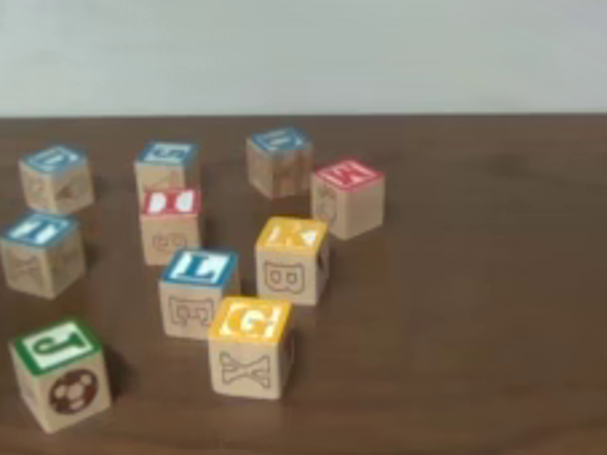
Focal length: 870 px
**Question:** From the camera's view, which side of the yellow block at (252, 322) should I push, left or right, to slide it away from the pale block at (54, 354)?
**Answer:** left

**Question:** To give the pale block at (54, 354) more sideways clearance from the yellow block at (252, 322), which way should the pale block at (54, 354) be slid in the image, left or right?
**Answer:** left

